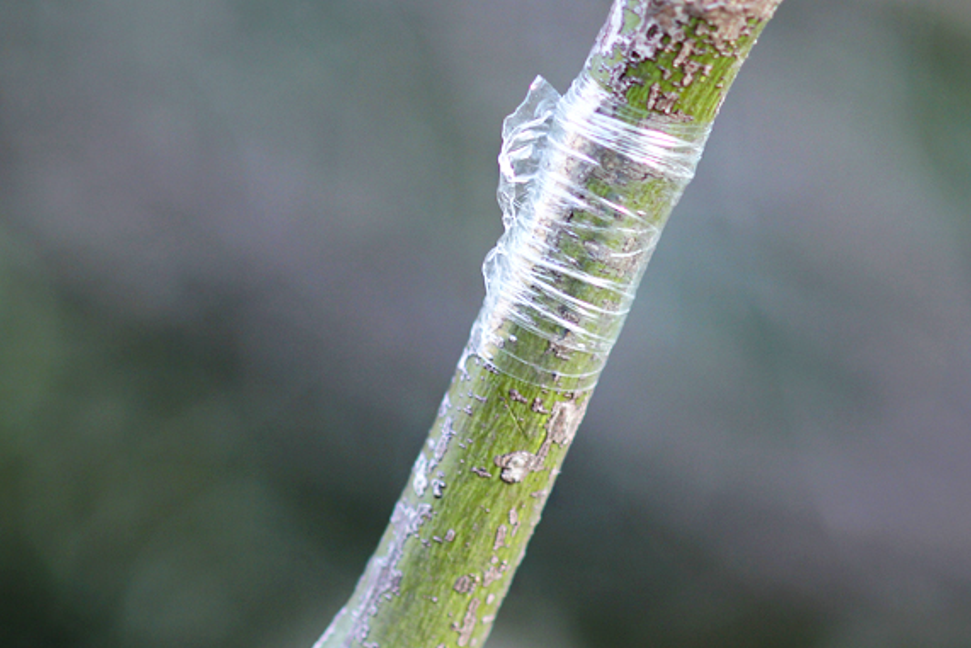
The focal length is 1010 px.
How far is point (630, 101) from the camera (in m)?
0.096
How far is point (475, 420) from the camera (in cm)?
10.8
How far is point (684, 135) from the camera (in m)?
0.098
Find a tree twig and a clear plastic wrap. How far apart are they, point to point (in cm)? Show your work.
Tree twig: at (602, 204), depth ≈ 10.1 cm
Clear plastic wrap: at (573, 230), depth ≈ 10.2 cm
Difference in the image plane ≈ 0.4 cm
Depth difference = 10.2 − 10.1 = 0.1 cm
Straight-line distance = √(difference in the image plane² + depth difference²) = √(0.4² + 0.1²) = 0.4 cm
